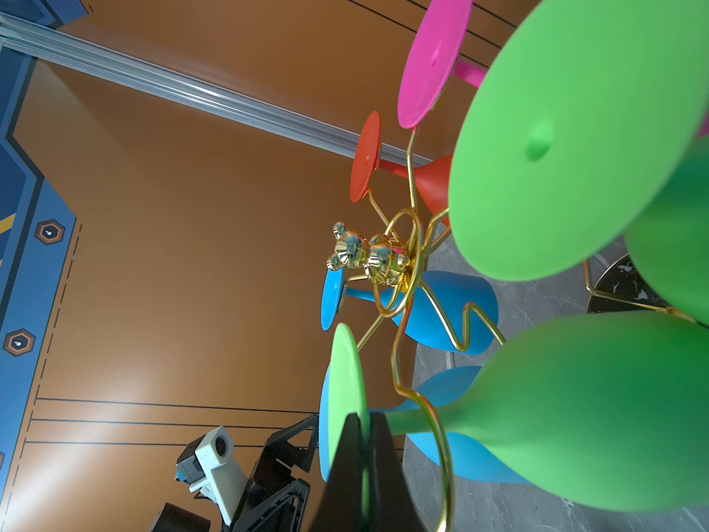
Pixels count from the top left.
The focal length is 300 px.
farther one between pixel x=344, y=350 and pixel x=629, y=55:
pixel x=344, y=350
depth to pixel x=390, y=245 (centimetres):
18.5
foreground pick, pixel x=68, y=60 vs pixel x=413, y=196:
pixel x=413, y=196
